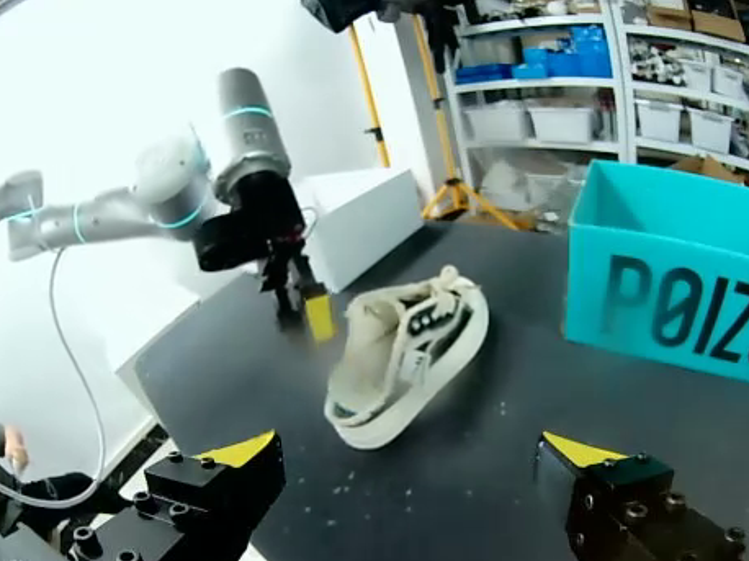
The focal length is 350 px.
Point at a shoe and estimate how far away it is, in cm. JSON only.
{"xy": [406, 355], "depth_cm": 35.2}
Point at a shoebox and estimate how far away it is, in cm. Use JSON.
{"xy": [704, 300], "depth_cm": 25.8}
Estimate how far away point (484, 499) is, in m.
0.27
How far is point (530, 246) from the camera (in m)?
0.60
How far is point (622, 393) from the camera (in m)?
0.32
